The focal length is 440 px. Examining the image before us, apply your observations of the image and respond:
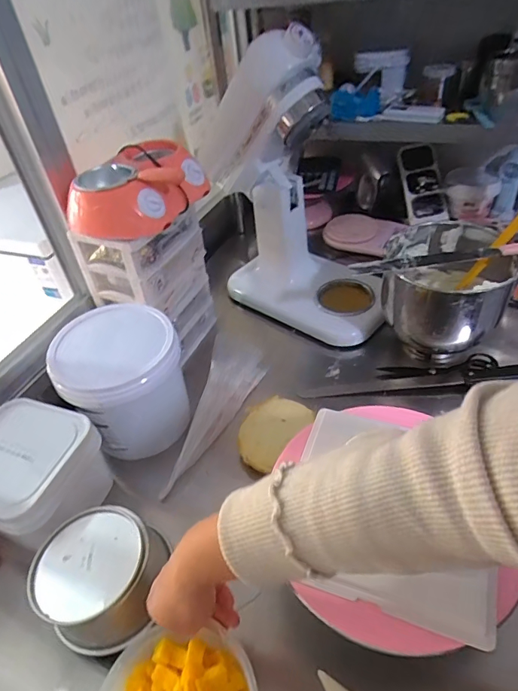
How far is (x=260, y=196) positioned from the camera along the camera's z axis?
0.91m

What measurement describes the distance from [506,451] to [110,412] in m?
0.56

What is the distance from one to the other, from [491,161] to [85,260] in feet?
3.16

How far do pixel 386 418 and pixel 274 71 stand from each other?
644mm

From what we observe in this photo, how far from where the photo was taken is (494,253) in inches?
29.00

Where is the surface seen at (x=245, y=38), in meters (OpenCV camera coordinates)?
(-0.038, -0.848, 1.222)

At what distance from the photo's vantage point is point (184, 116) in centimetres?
108.7

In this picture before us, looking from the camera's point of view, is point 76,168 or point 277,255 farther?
point 277,255

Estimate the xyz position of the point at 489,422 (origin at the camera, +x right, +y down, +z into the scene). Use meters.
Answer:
(0.146, 0.049, 0.281)

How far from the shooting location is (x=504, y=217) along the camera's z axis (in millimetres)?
1149

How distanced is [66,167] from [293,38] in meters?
0.44

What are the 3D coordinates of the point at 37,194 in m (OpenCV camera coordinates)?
(-0.378, -0.257, 0.755)

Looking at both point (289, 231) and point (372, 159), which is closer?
point (289, 231)

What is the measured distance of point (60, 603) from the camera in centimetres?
49.6

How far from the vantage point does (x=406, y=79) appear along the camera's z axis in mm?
1020

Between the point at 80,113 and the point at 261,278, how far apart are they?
465 mm

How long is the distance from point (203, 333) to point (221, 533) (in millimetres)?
641

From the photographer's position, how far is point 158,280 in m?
0.78

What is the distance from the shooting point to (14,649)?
2.739 ft

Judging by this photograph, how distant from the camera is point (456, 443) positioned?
28.6 cm

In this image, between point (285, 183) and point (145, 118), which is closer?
point (285, 183)

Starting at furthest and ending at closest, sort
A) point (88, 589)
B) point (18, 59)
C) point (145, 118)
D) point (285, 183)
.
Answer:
1. point (145, 118)
2. point (285, 183)
3. point (18, 59)
4. point (88, 589)

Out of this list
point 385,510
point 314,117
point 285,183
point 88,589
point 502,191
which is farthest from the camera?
point 502,191
